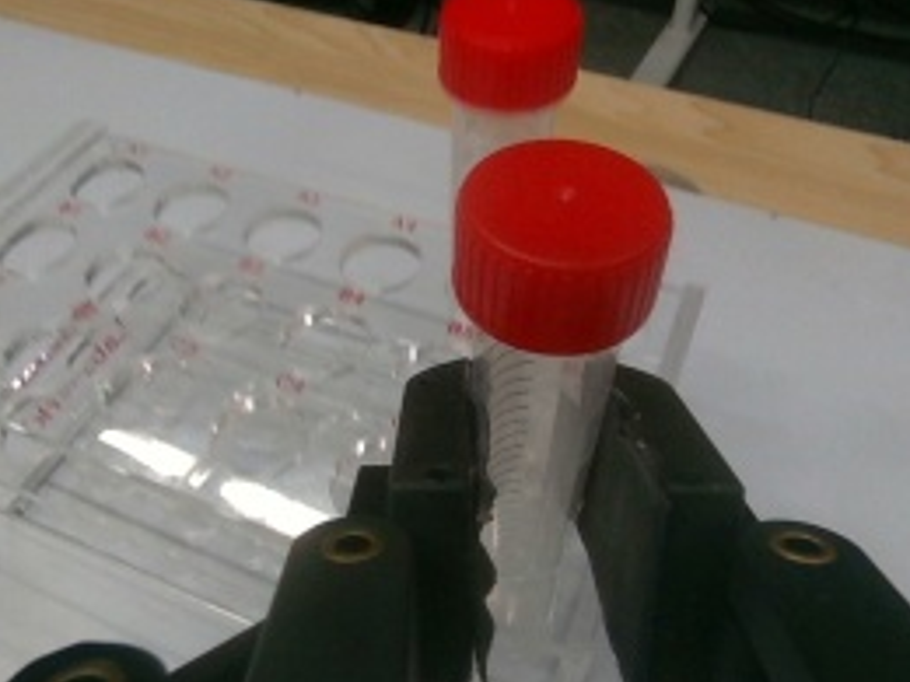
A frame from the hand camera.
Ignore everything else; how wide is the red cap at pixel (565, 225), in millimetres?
16 millimetres
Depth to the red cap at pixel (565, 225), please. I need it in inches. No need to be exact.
2 inches
